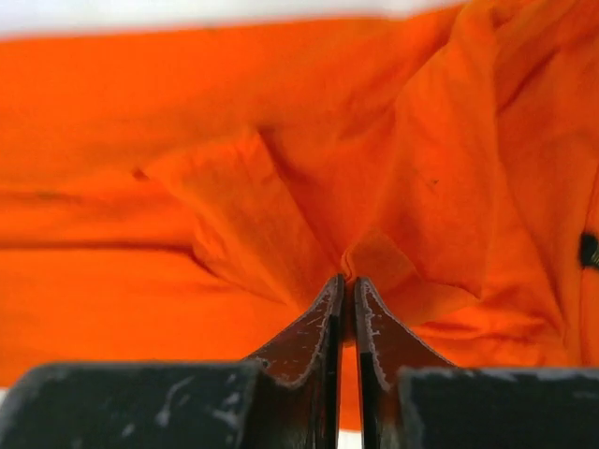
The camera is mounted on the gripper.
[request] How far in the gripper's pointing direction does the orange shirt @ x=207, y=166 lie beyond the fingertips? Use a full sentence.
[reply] To be level with the orange shirt @ x=207, y=166, the gripper must still advance 8.9 cm.
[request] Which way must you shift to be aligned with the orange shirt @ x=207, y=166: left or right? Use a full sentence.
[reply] The lateral correction needed for the orange shirt @ x=207, y=166 is to the left.
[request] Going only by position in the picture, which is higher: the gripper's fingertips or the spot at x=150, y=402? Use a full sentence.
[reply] The gripper's fingertips are higher in the picture.
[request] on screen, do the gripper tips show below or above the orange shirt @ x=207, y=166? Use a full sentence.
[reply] In the image, the gripper tips are below the orange shirt @ x=207, y=166.
